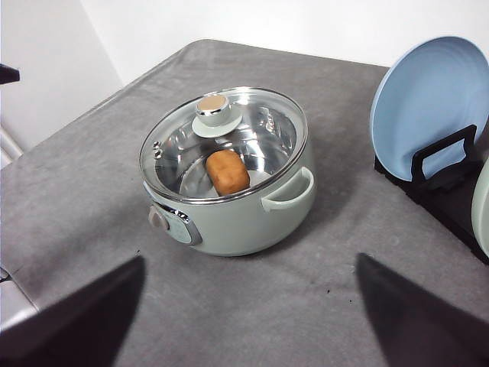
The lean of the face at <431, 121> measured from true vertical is 27°.
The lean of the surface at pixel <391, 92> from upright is 10°.
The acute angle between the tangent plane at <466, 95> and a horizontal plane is 68°.
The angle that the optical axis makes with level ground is 44°.
